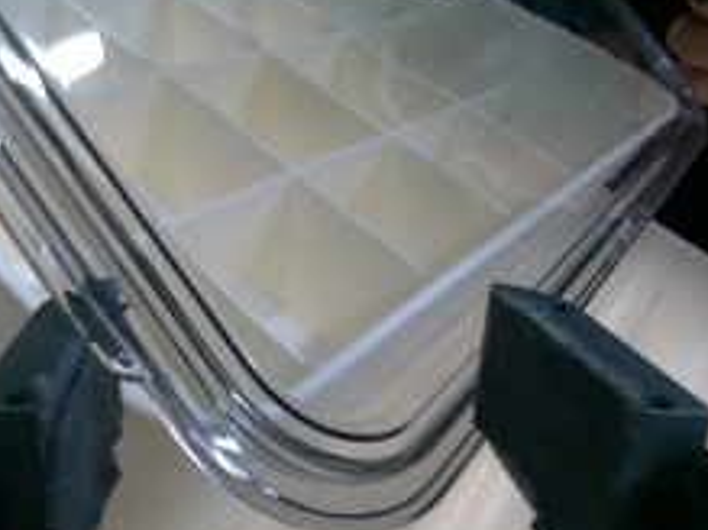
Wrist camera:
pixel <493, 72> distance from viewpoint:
13.3 inches
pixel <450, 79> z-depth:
13.4 inches
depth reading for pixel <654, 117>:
11.9 inches
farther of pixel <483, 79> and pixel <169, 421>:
pixel <483, 79>
